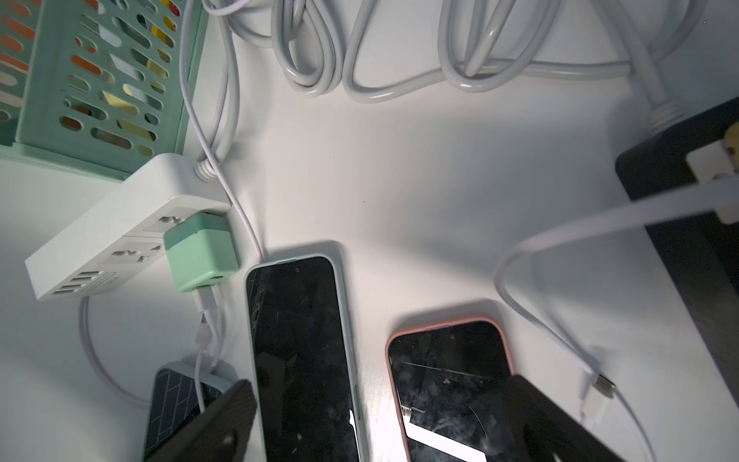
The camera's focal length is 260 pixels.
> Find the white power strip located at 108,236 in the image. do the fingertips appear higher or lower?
In the image, the fingertips appear lower than the white power strip located at 108,236.
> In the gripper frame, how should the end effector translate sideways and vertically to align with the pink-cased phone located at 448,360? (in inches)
Shift 1.8 inches right and 1.8 inches down.
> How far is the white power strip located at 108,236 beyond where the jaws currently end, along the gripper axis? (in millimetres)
About 98 millimetres, forward only.
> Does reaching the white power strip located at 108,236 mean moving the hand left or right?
Left, that's it.
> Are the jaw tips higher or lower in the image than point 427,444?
In the image, the jaw tips appear higher than point 427,444.
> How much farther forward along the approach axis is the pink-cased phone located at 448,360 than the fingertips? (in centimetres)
Around 4.9 centimetres to go.
